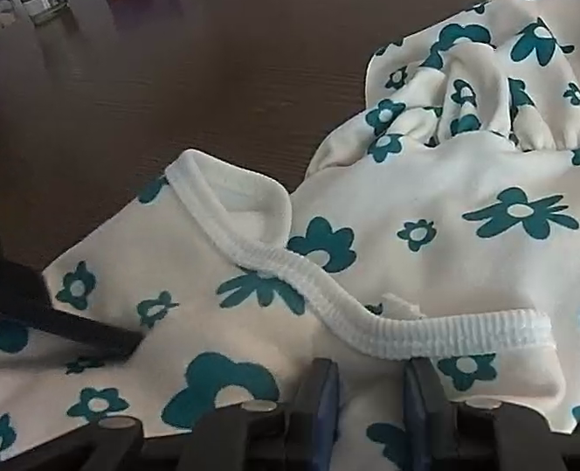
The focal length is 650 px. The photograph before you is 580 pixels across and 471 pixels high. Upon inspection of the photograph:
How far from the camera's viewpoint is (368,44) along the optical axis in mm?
391

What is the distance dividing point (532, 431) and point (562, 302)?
2.72 inches

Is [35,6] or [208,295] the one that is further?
[35,6]

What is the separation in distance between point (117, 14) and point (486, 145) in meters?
0.637

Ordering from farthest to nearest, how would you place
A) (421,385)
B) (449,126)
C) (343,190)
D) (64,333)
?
(449,126) > (343,190) > (64,333) > (421,385)

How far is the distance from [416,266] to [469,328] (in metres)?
0.032

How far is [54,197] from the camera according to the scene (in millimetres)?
361

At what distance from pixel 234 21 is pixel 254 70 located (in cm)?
13.1

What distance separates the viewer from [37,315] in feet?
0.552

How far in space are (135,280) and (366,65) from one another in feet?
0.755

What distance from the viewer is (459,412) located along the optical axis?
0.101 meters

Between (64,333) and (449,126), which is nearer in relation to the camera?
(64,333)

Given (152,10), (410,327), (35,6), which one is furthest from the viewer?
(35,6)

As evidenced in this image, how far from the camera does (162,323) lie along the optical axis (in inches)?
6.79

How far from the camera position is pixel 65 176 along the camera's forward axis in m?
0.379

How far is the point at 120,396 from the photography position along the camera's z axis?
5.80 inches

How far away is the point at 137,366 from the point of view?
16.2 cm

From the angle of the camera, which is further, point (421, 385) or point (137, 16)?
point (137, 16)

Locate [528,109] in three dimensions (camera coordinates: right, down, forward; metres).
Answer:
(0.085, -0.046, 0.221)

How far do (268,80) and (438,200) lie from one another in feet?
0.759

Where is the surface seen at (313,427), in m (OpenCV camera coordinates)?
(0.003, 0.031, 0.101)

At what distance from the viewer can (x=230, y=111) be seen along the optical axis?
37.2 cm

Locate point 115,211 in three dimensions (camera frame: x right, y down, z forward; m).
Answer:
(-0.089, -0.012, 0.323)
